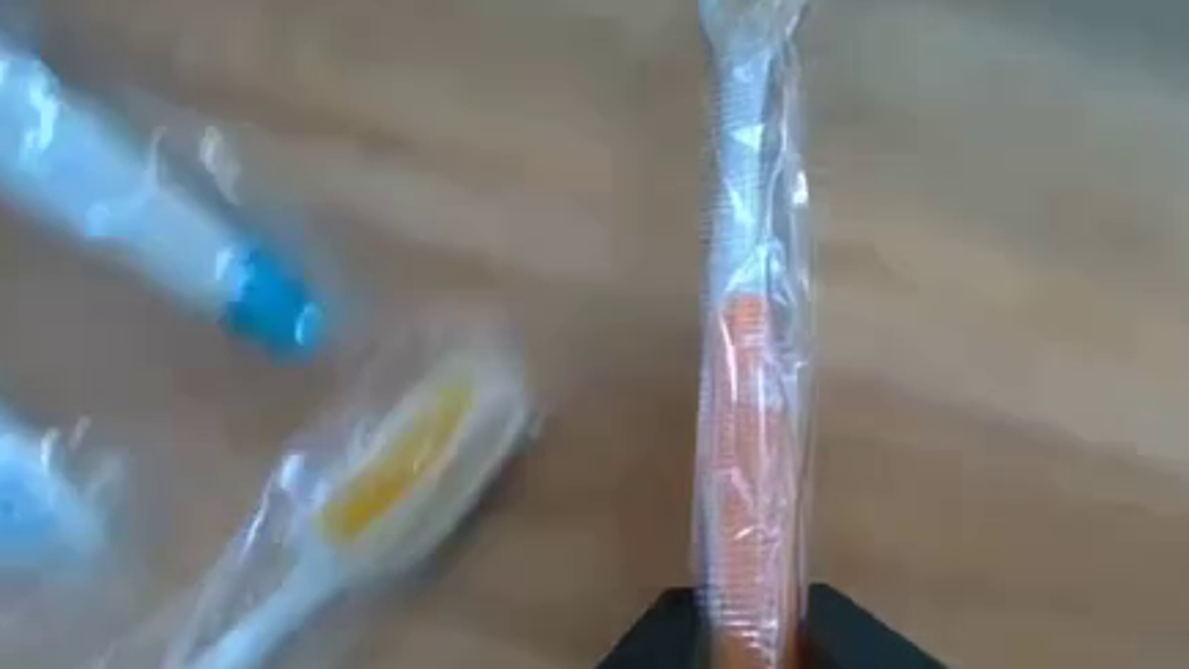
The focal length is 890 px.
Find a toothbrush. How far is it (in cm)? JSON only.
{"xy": [26, 135], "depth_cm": 10.9}
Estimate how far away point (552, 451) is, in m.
0.12
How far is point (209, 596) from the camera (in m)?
0.11
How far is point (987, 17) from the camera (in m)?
0.13
